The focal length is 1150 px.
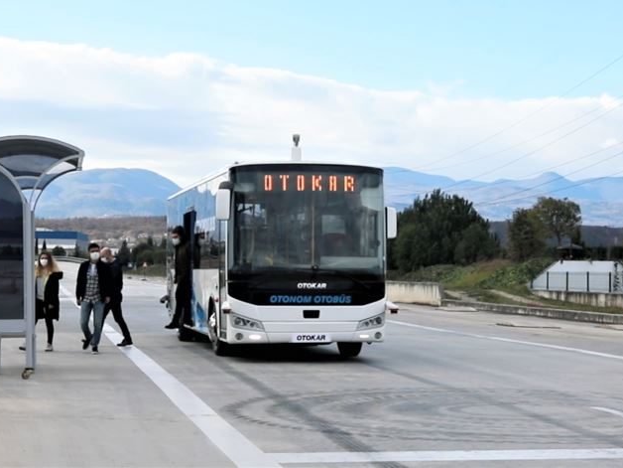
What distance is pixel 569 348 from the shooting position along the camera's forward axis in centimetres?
2378

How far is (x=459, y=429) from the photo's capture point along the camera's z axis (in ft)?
37.2

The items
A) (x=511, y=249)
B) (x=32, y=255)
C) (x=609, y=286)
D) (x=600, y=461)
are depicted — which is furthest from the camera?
(x=511, y=249)

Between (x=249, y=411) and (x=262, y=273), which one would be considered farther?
(x=262, y=273)

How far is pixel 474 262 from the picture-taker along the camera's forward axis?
75884 millimetres

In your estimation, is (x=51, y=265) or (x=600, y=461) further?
(x=51, y=265)

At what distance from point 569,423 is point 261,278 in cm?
715

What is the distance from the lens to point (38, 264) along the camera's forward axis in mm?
19678

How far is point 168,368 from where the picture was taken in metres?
17.4

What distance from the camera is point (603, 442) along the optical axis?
1069 cm

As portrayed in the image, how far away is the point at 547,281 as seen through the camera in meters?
53.1

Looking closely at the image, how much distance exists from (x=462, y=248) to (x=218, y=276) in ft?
203

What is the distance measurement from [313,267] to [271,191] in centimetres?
141

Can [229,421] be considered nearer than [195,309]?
Yes

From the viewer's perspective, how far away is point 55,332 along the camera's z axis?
26.4 metres

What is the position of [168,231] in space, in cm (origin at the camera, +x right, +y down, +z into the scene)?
(-327, -7, 2603)

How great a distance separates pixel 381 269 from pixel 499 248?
61.9 m

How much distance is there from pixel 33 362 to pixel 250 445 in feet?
21.7

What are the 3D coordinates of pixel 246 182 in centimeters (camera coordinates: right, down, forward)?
(-104, -83, 1835)

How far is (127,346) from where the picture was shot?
21.7 meters

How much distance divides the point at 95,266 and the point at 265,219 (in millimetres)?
3506

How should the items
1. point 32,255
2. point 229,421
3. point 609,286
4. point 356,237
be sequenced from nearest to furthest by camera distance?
point 229,421 < point 32,255 < point 356,237 < point 609,286

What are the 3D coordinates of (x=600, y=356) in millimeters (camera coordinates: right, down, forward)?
(5377, 2272, 21598)
